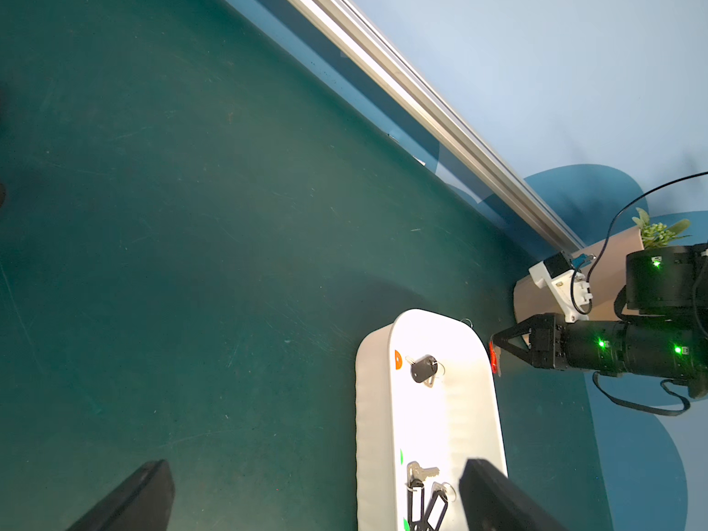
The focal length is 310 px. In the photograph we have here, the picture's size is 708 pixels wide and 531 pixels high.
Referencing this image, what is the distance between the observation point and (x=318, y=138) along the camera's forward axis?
374 mm

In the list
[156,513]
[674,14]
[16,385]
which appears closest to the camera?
[156,513]

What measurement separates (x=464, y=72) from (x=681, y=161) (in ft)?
1.20

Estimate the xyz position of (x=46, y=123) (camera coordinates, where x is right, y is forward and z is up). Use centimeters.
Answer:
(-22.1, 19.9, 9.5)

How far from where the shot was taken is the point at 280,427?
0.24m

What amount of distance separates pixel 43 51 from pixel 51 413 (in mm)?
245

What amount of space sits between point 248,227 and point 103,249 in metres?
0.11

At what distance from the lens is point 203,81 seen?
0.29m

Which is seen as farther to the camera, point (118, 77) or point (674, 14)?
point (674, 14)

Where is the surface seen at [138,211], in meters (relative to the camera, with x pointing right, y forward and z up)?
(-0.168, 0.222, 0.039)

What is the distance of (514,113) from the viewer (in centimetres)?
47.4

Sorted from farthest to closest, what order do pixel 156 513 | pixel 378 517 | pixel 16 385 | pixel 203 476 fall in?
pixel 378 517, pixel 203 476, pixel 16 385, pixel 156 513

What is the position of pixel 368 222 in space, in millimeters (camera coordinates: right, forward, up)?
(15, 389, 48)

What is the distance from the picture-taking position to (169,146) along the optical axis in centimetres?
25.3

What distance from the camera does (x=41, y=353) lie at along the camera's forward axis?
0.16 metres

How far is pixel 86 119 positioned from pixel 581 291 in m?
0.55

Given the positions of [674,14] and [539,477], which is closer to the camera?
[674,14]

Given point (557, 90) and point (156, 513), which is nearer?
point (156, 513)

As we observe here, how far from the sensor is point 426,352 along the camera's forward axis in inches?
14.96

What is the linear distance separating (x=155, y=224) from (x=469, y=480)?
0.824ft

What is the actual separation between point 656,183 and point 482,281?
311mm

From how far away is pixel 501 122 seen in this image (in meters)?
0.48

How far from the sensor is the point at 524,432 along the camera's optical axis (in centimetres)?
47.8
